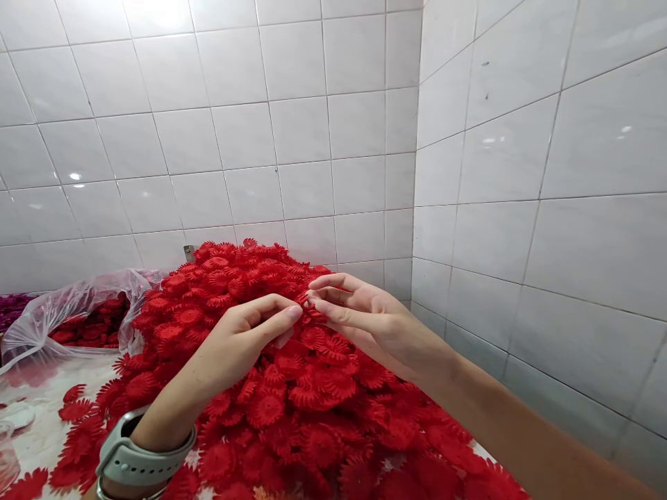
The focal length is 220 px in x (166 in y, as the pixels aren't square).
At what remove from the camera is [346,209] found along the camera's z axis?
2.239 ft

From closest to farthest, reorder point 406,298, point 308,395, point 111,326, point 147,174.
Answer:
point 308,395, point 111,326, point 147,174, point 406,298

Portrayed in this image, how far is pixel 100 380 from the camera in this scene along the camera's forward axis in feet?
0.97

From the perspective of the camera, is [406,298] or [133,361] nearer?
[133,361]

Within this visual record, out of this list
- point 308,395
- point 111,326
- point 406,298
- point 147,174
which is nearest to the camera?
point 308,395

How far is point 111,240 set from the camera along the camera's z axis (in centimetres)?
49.3

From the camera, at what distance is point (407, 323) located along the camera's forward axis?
0.587 ft

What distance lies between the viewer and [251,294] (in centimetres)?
34.8

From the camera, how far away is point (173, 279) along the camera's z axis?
1.114 ft

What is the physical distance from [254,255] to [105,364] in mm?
434

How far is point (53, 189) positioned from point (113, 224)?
190mm

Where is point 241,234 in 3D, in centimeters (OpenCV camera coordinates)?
(-26.9, -6.0, 60.6)

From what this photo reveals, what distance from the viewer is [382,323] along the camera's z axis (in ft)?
0.57

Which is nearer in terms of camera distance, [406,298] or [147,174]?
[147,174]

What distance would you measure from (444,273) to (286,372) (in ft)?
1.84

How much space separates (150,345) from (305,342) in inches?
10.61

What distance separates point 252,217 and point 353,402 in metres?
0.55

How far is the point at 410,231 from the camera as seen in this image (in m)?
0.77

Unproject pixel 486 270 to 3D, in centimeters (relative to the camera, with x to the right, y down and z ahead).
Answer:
(31.2, 6.0, 60.2)

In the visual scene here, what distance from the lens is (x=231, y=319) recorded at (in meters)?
0.16

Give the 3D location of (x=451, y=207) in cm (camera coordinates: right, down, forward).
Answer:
(26.5, -13.4, 64.2)

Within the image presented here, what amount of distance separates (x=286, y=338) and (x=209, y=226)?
54.0 cm
